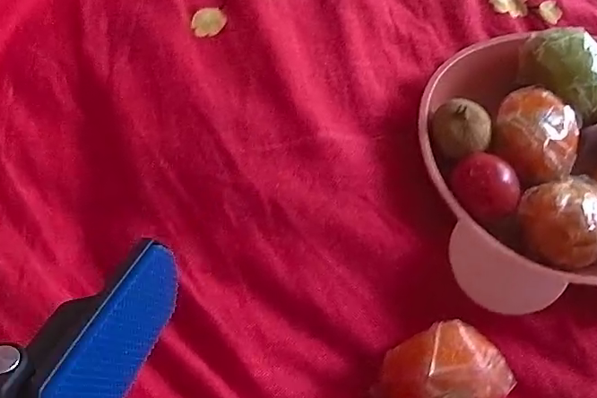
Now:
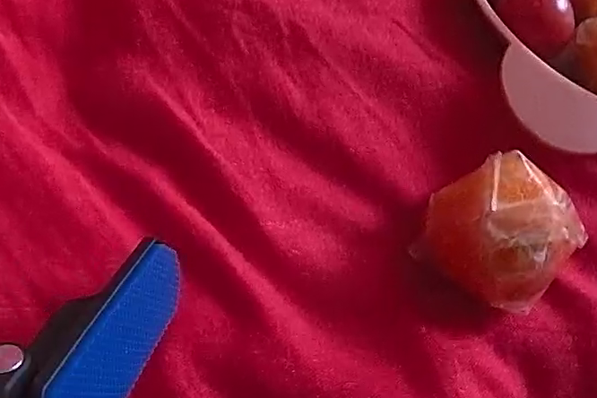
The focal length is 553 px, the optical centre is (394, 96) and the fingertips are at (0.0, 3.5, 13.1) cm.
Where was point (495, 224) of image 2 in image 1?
[432, 384]
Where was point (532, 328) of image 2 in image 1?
out of view
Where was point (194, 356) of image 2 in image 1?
out of view
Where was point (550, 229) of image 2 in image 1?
[476, 388]
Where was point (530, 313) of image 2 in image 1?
out of view
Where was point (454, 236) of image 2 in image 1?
[402, 387]
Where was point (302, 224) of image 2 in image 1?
[283, 371]
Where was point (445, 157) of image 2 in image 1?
[400, 316]
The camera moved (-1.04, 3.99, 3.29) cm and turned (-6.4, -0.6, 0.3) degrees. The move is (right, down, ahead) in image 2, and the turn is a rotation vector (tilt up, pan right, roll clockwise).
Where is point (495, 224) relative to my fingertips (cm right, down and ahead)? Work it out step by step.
In image 1: (432, 384)
Lens distortion: too large to triangulate
Depth: about 12.8 cm
Right of the camera: about 2.4 cm
Down from the camera: about 3.1 cm
Offset = (right, down, depth) - fingertips = (2.4, 3.1, 12.8) - (0.0, 3.5, 13.1) = (2.4, -0.4, -0.3) cm
Between the fingers? maybe
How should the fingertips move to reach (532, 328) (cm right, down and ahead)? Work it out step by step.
In image 1: out of view, so can't triangulate
Depth: about 14.2 cm
Right of the camera: about 3.9 cm
Down from the camera: about 6.5 cm
Offset = (right, down, depth) - fingertips = (3.9, 6.5, 14.2) - (0.0, 3.5, 13.1) = (3.9, 3.0, 1.1) cm
Between the fingers? no
